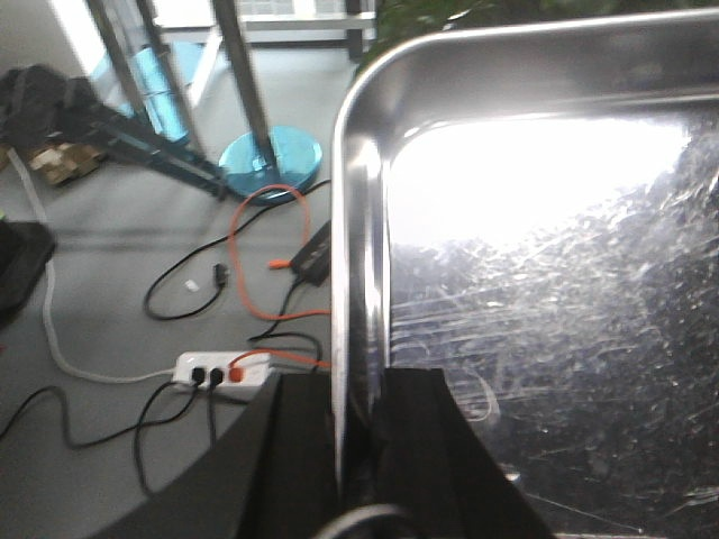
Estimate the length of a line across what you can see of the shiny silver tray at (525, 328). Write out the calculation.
True span ≈ 14.9 cm
Opposite edges: (525, 27), (525, 493)
Span in the image = 493 − 27 = 466 px
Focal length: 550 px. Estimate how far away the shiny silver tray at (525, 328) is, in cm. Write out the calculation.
Distance from the camera = focal length × true span / span in the image = 550 × 14.9 / 466 = 17.6 cm
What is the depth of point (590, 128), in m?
0.204
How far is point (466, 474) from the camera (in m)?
0.085
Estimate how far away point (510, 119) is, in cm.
21.0
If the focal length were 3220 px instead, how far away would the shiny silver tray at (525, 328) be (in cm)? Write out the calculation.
Distance from the camera = focal length × true span / span in the image = 3220 × 14.9 / 466 = 103.0 cm
